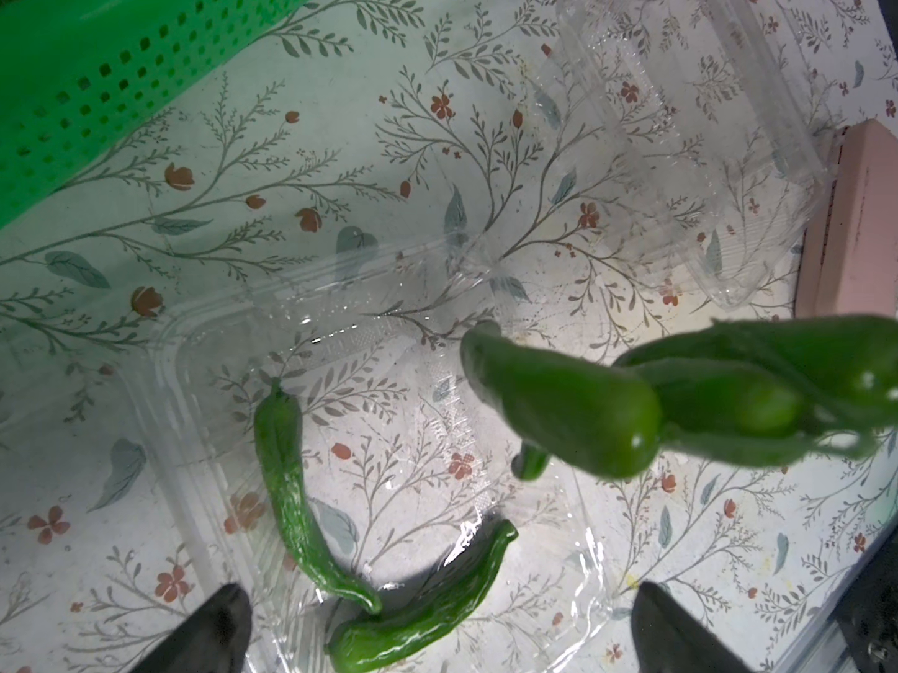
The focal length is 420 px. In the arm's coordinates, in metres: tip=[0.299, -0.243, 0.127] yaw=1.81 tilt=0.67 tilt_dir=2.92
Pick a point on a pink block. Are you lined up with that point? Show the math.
Pink block: pixel (859, 221)
Spot straight below the gripper: (358, 507)
Gap right in the image ≈ 0.352 m
Gap up in the image ≈ 0.173 m
Image right, in the arm's axes = (cos(yaw), sin(yaw)) = (cos(1.81), sin(1.81)) = (-0.237, 0.972)
Image up, in the arm's axes = (-sin(yaw), cos(yaw)) = (-0.972, -0.237)
Move = gap right × image right + gap up × image up = 0.352 × (-0.237, 0.972) + 0.173 × (-0.972, -0.237) = (-0.252, 0.301) m
Target = tip + move = (0.299, -0.243) + (-0.252, 0.301) = (0.047, 0.058) m
Distance to move = √((-0.252)² + 0.301²) = 0.393 m
Lined up (within 0.02 m)? 0.393 ≥ 0.02, so no
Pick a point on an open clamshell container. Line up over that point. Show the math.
Open clamshell container: pixel (189, 382)
Spot straight below the gripper: (358, 507)
Gap right in the image ≈ -0.074 m
Gap up in the image ≈ 0.054 m
Image right, in the arm's axes = (cos(yaw), sin(yaw)) = (cos(1.81), sin(1.81)) = (-0.237, 0.972)
Image up, in the arm's axes = (-sin(yaw), cos(yaw)) = (-0.972, -0.237)
Move = gap right × image right + gap up × image up = -0.074 × (-0.237, 0.972) + 0.054 × (-0.972, -0.237) = (-0.035, -0.085) m
Target = tip + move = (0.299, -0.243) + (-0.035, -0.085) = (0.264, -0.328) m
Distance to move = √((-0.035)² + (-0.085)²) = 0.092 m
Lined up before moving (within 0.02 m)? 0.092 ≥ 0.02, so no
